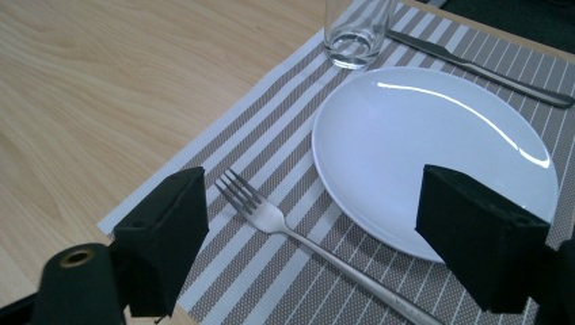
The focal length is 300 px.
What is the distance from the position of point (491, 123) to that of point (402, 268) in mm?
169

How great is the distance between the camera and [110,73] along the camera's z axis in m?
0.330

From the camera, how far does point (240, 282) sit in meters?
0.213

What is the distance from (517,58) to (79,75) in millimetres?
506

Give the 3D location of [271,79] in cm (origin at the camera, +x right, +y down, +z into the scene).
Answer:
(-1.7, -9.2, 32.5)

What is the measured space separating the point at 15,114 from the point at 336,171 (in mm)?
326

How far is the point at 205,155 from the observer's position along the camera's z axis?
0.891 feet

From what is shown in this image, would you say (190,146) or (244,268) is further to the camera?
(190,146)

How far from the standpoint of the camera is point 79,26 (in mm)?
377

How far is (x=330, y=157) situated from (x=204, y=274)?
0.449ft

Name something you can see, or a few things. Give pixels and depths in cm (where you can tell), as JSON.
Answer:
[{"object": "grey-and-white striped woven placemat", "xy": [271, 136], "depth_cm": 28.4}, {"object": "clear drinking glass", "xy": [355, 33]}, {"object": "slim silver metal fork", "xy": [305, 240], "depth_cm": 22.3}, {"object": "round white ceramic plate", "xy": [435, 150], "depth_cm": 27.1}, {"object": "silver table knife", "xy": [490, 71], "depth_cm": 32.2}]

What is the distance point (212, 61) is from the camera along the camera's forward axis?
34.0cm

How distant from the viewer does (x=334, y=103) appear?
28.4 centimetres

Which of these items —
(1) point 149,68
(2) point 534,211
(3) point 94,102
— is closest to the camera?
(2) point 534,211

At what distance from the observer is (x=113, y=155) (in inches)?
10.70

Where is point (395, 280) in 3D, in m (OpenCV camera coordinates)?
(0.079, 0.087, 0.214)

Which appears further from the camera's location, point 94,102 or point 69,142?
point 94,102

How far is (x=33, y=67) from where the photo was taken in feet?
1.101
